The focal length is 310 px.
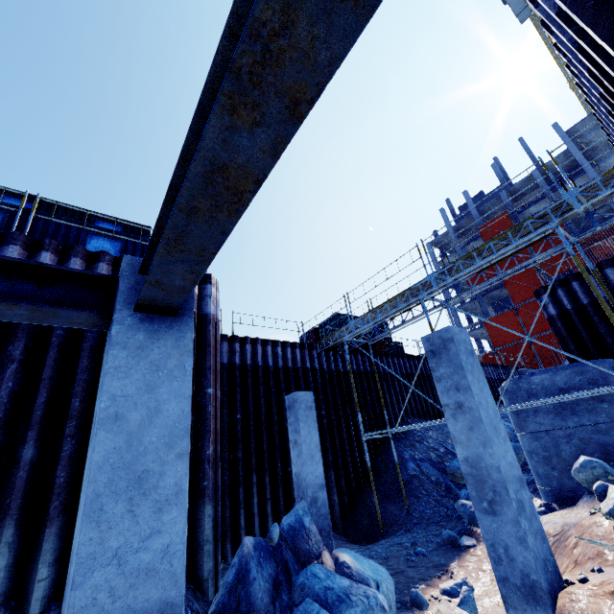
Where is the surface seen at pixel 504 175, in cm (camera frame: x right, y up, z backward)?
(3189, 2134, -4966)

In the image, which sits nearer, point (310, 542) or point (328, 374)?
point (310, 542)

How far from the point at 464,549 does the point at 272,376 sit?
8.21 metres

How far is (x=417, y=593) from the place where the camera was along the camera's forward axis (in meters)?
5.57

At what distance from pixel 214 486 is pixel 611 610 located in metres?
6.20

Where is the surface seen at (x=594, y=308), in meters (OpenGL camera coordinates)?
(10.36, -0.05, -11.07)

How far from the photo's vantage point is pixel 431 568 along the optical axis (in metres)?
7.11

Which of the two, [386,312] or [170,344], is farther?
[386,312]

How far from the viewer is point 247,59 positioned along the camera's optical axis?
104 centimetres

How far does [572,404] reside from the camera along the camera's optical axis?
850 cm

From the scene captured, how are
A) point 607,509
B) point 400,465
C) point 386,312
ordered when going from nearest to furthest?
1. point 607,509
2. point 386,312
3. point 400,465

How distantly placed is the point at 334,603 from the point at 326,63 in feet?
17.8

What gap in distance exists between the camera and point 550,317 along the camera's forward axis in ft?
39.9

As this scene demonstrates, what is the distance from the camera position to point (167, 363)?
8.05 feet

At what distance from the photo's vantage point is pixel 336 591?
410 cm

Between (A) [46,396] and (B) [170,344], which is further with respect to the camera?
(A) [46,396]

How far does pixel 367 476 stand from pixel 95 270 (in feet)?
42.5

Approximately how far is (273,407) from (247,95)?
12276mm

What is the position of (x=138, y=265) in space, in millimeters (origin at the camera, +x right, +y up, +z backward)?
(-1464, 363, -2670)

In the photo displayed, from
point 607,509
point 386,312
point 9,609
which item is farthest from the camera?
point 386,312

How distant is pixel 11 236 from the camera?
20.7ft

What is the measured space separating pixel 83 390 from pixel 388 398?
1397 cm

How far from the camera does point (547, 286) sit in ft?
40.7
